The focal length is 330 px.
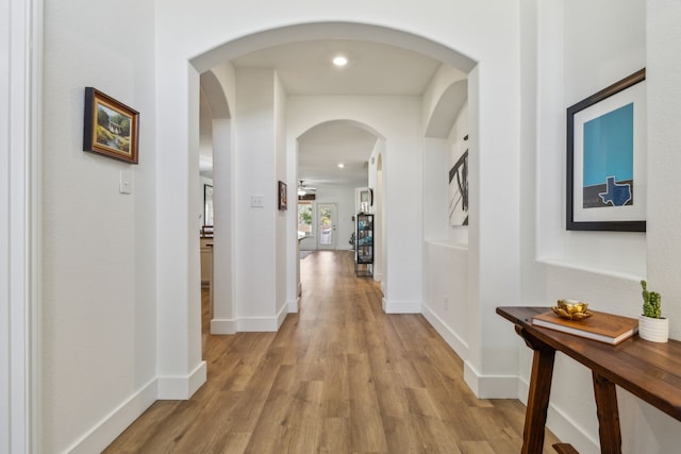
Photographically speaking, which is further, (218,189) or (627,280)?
(218,189)

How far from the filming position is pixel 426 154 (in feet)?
12.3

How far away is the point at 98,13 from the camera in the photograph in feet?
5.02

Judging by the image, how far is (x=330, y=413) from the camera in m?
1.83

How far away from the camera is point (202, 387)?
2.12m

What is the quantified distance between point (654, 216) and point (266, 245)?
2.74 metres

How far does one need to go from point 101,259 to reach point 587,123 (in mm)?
2327

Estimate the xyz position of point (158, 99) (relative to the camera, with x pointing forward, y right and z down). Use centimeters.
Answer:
(199, -109, -76)

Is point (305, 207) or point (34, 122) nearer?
point (34, 122)

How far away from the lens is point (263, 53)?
9.71 feet

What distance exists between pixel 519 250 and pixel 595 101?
862 mm

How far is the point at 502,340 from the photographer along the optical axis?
199cm

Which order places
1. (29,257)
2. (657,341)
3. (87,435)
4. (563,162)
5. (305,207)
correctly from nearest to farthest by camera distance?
(657,341), (29,257), (87,435), (563,162), (305,207)

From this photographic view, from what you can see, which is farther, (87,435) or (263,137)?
(263,137)

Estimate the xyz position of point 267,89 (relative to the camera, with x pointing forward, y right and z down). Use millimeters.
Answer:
(3219, -703, -1324)

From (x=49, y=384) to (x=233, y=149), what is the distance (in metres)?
2.31

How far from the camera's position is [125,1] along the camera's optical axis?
173cm

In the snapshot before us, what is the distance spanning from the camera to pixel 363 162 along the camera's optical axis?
26.3ft

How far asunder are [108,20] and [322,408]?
2260 mm

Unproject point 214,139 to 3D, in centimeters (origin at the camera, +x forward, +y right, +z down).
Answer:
(315, -119, -82)

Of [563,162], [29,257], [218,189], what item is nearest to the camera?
[29,257]

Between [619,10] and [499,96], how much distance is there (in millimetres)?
661

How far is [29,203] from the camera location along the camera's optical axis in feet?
3.79
